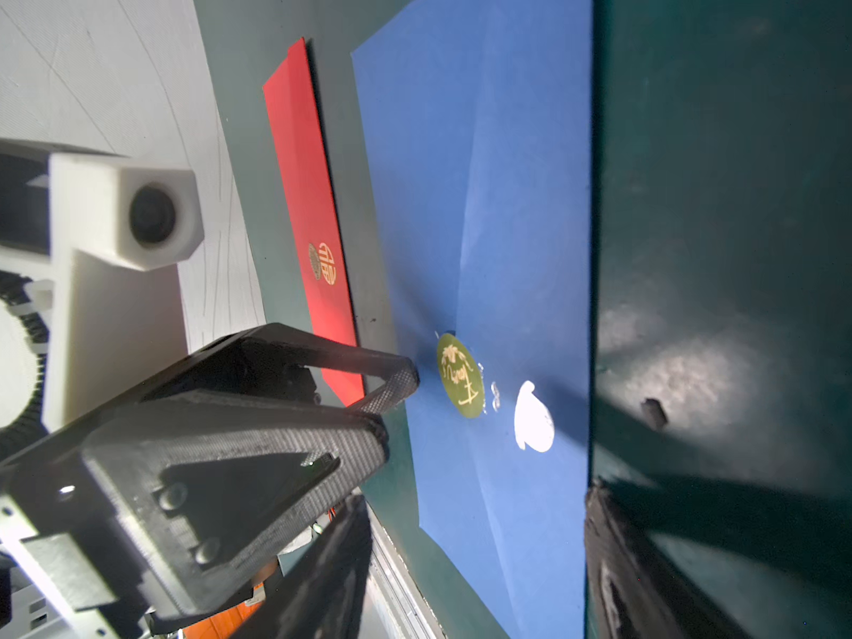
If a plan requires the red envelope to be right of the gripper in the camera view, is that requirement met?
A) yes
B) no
B) no
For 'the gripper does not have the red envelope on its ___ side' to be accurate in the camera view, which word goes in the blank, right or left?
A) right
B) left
A) right
